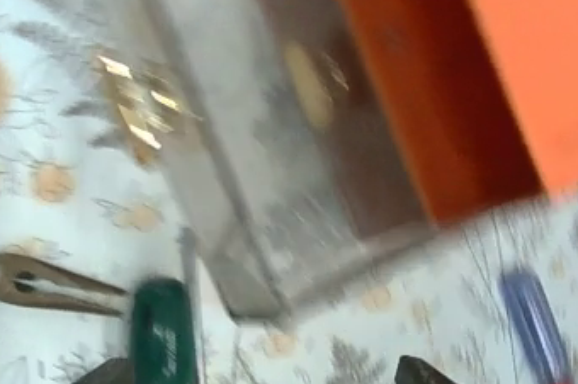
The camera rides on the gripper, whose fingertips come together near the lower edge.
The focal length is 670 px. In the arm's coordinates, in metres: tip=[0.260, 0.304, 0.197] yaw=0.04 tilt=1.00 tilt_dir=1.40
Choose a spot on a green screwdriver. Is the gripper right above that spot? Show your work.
Green screwdriver: at (160, 383)
Where the gripper would land: (160, 361)
Error right in the picture: about 0.000 m
Error up in the picture: about -0.009 m
Picture right, in the arm's axes = (cos(yaw), sin(yaw)) = (cos(0.04), sin(0.04)) = (0.999, 0.040)
Picture up, in the arm's axes = (-sin(yaw), cos(yaw)) = (-0.040, 0.999)
Move = error right * picture right + error up * picture up = 0.000 * (0.999, 0.040) + (-0.009) * (-0.040, 0.999) = (0.000, -0.009) m
Goal = tip + move = (0.260, 0.304) + (0.000, -0.009) = (0.260, 0.295) m
Length of the move = sqrt(0.000^2 + (-0.009)^2) = 0.009 m
Lined up (within 0.02 m)? 0.009 < 0.02, so yes
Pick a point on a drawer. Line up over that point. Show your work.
Drawer: at (237, 128)
Where the gripper would land: (160, 361)
Error right in the picture: about 0.039 m
Error up in the picture: about 0.118 m
Picture right, in the arm's axes = (cos(yaw), sin(yaw)) = (cos(0.04), sin(0.04)) = (0.999, 0.040)
Picture up, in the arm's axes = (-sin(yaw), cos(yaw)) = (-0.040, 0.999)
Move = error right * picture right + error up * picture up = 0.039 * (0.999, 0.040) + 0.118 * (-0.040, 0.999) = (0.034, 0.119) m
Goal = tip + move = (0.260, 0.304) + (0.034, 0.119) = (0.294, 0.423) m
Length of the move = sqrt(0.034^2 + 0.119^2) = 0.124 m
Lined up to begin with (within 0.02 m)? 0.124 >= 0.02, so no
